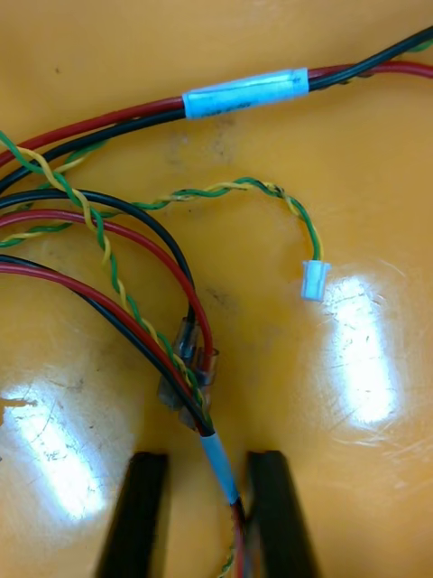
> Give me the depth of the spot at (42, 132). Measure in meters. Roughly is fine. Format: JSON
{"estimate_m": 0.07}
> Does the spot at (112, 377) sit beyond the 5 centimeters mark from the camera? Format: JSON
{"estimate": true}
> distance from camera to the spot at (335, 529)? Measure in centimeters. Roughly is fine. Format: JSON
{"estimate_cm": 11}
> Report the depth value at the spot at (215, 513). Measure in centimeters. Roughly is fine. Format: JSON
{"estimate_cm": 10}
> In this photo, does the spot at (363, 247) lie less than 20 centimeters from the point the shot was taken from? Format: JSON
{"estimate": true}
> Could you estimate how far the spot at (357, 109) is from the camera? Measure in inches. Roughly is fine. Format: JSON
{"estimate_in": 3}
